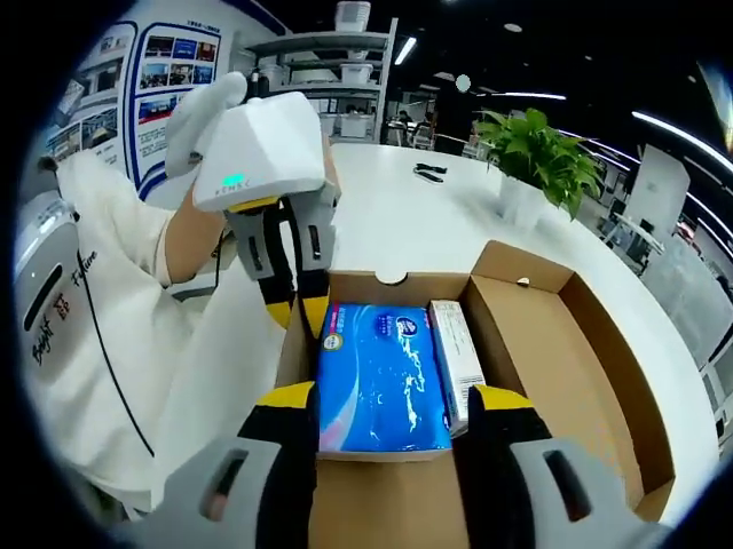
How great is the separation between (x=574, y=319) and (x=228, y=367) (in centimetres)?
39.8

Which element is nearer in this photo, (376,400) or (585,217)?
(376,400)

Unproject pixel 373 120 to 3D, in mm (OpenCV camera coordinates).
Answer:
(-101, -1497, 1930)

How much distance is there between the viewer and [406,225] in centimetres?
49.8

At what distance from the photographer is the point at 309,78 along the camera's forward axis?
2200mm

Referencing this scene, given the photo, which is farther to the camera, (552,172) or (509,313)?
(552,172)

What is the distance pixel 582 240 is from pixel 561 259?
0.302 meters

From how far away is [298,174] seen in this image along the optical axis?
0.098 meters

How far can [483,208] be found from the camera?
66.0 cm

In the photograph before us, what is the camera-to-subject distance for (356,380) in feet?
0.526

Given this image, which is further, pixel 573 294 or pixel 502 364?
pixel 573 294

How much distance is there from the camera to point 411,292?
0.726 ft

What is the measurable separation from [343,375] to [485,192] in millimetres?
866

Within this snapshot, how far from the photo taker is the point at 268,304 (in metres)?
0.176

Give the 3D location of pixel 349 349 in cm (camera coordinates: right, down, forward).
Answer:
(-2.7, 5.5, 18.1)

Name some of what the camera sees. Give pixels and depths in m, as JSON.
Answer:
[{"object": "blue soft pack", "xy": [380, 373], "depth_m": 0.167}]

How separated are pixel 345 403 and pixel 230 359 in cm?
15.9

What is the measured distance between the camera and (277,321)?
0.183 metres
